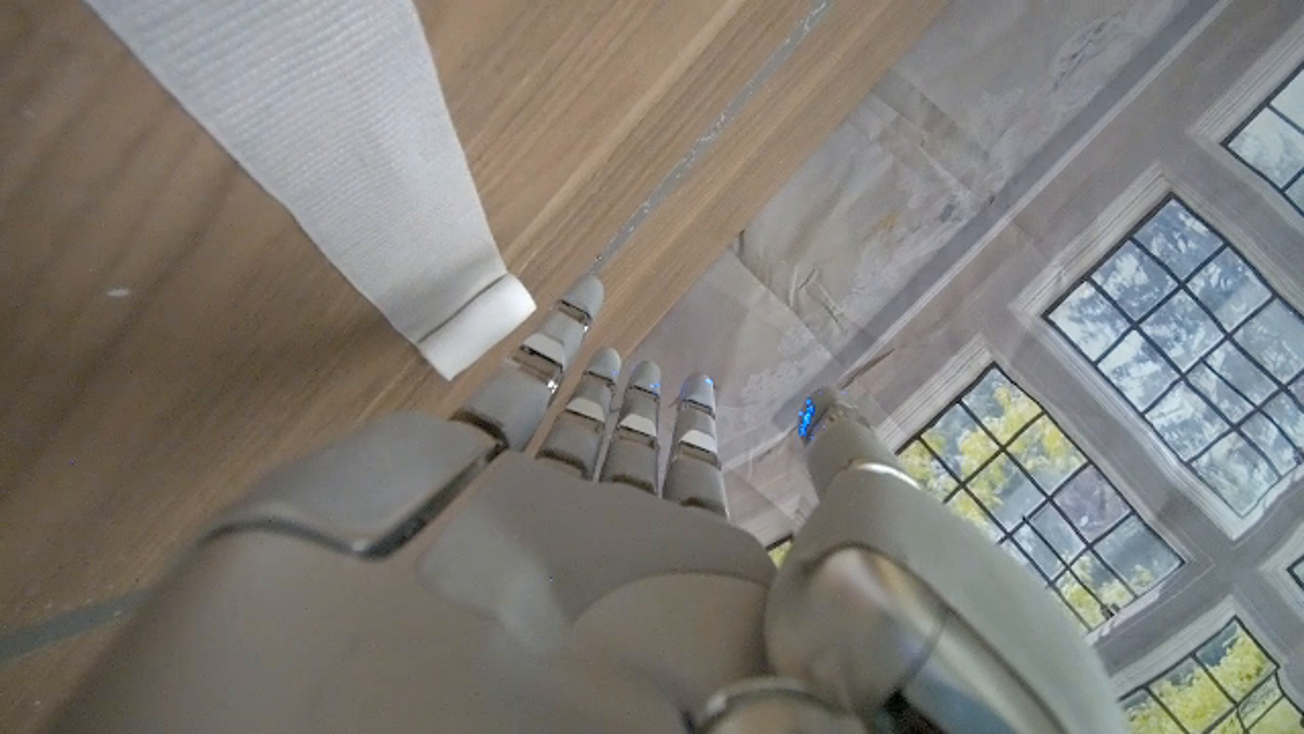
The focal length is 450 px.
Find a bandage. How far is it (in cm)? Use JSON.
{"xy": [329, 123], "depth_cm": 11.4}
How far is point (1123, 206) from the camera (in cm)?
47.3
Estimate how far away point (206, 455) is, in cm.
16.2
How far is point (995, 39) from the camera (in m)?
0.513
